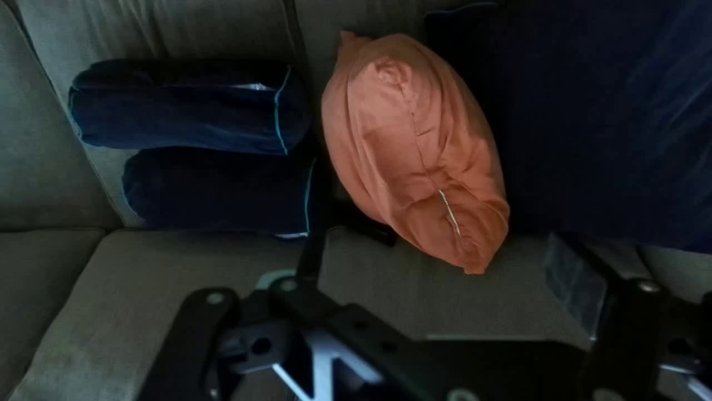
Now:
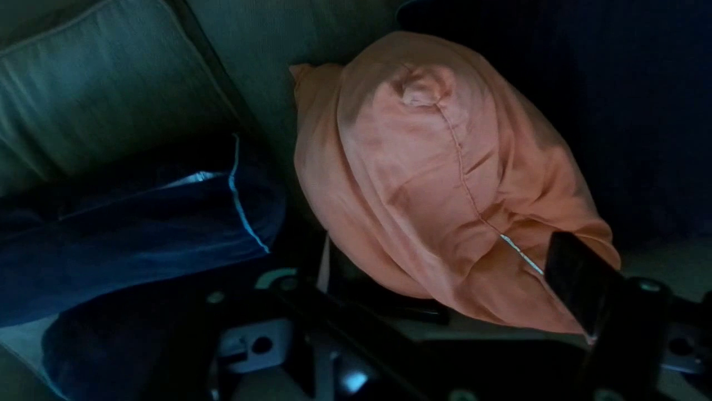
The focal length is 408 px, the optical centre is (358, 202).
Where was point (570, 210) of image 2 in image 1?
[483, 185]
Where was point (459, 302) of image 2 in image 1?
[394, 222]
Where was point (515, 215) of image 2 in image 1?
[451, 179]
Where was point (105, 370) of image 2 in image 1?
[160, 195]
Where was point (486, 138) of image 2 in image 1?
[432, 117]
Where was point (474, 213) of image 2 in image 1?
[421, 166]
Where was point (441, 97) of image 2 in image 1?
[402, 81]
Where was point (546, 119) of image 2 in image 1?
[484, 119]
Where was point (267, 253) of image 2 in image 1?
[285, 154]
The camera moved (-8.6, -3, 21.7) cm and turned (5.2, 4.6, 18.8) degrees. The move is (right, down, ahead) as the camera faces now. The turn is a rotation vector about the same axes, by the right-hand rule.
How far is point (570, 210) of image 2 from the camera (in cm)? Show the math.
In image 1: (483, 185)
Lens distortion: small
Without the rotation = (483, 185) rotated by (-5.2, -4.6, -18.8) degrees = (442, 188)
Shift in x = 442 - 570 = -128 px
Pixels from centre = 442 - 358 = 84 px
Depth = (focal length * move right - pixels from centre * move ahead) / shift = (408 * (-8.6) - 84 * 21.7) / (-128) = (-3508.8 - 1822.8) / (-128) = -5331.6 / (-128) = 41.7 cm
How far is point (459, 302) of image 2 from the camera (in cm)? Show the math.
In image 1: (394, 222)
Lens distortion: small
Without the rotation = (394, 222) rotated by (-5.2, -4.6, -18.8) degrees = (372, 251)
Shift in x = 372 - 459 = -87 px
Pixels from centre = 372 - 358 = 14 px
Depth = (focal length * move right - pixels from centre * move ahead) / shift = (408 * (-8.6) - 14 * 21.7) / (-87) = (-3508.8 - 303.8) / (-87) = -3812.6 / (-87) = 43.8 cm
